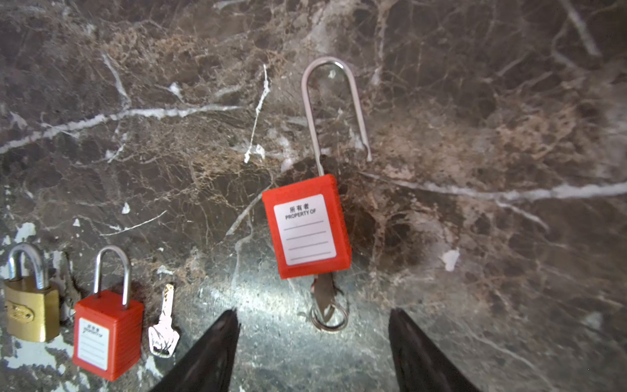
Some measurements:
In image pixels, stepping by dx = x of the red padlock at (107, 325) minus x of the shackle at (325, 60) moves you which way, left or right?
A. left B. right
A.
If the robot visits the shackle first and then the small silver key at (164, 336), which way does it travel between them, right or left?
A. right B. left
B.
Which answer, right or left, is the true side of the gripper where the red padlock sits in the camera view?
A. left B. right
A.
